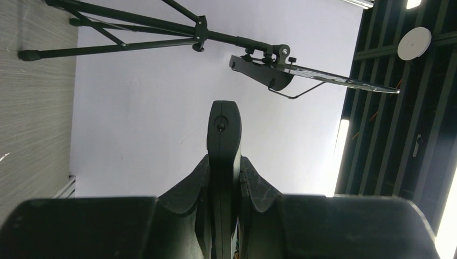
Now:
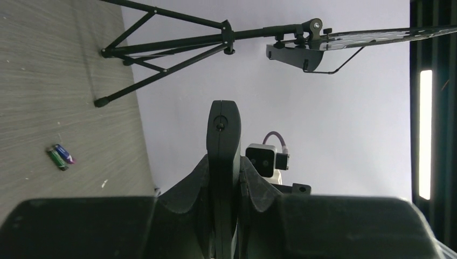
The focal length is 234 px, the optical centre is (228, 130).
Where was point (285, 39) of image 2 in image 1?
[254, 54]
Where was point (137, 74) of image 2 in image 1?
[82, 40]
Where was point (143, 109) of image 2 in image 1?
[79, 81]
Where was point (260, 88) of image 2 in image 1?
[214, 95]
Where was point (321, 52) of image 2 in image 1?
[291, 75]
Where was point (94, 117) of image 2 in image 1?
[13, 70]
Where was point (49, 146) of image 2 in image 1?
out of view
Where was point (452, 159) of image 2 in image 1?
hidden
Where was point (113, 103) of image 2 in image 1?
[44, 62]
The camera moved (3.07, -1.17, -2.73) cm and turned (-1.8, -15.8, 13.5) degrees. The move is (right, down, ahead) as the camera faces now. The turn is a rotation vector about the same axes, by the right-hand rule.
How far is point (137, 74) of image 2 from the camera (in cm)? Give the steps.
Match in image 1: (82, 40)
Lens distortion: small
Without the rotation = (82, 40) rotated by (1.8, 15.8, -13.5) degrees = (144, 69)
Shift in x = 144 - 137 = 7 px, too small to triangulate
Depth ≈ 73.0 cm
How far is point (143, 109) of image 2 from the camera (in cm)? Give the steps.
Match in image 1: (79, 81)
Lens distortion: small
Without the rotation = (79, 81) rotated by (1.8, 15.8, -13.5) degrees = (150, 105)
Shift in x = 150 - 143 = 7 px, too small to triangulate
Depth ≈ 76.0 cm
